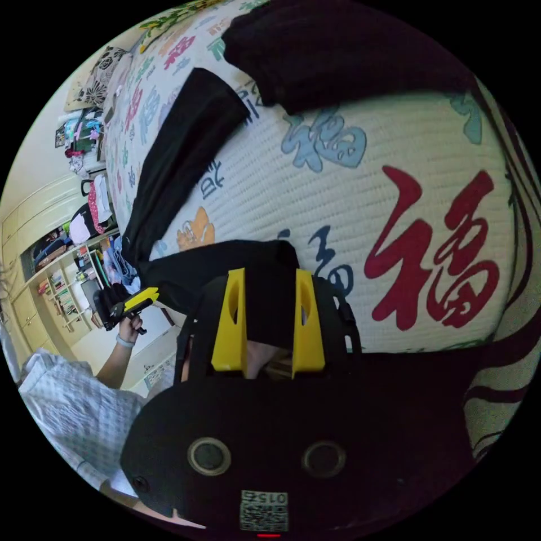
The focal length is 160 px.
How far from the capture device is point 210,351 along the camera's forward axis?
0.208 ft

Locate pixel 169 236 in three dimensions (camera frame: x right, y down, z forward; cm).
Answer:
(-23.8, -8.5, 31.6)

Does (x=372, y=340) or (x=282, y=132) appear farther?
(x=372, y=340)

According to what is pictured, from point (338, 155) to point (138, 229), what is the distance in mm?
553

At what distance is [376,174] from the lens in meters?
0.105

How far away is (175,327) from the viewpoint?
2.729 metres

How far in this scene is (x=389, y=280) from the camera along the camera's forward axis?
13.4 centimetres

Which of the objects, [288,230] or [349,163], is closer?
[349,163]

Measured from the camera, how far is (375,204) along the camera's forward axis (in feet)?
0.382

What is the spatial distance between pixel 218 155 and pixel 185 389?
236 mm

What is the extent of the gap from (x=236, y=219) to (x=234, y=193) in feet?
0.113

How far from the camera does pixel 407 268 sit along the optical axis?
120mm

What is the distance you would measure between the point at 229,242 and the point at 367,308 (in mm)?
198

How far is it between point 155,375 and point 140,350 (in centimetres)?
108.9

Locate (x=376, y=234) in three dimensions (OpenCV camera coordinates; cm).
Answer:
(9.6, -3.6, 12.6)

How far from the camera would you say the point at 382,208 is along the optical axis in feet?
0.375

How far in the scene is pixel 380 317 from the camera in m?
0.153

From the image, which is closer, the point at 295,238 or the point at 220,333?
the point at 220,333

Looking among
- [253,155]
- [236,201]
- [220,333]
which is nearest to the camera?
[220,333]

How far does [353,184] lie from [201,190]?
0.672 ft

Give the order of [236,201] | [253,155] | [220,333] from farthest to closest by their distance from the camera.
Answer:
1. [236,201]
2. [253,155]
3. [220,333]

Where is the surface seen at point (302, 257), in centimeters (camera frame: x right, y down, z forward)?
(3.3, -1.7, 17.7)

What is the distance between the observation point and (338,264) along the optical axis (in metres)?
0.158
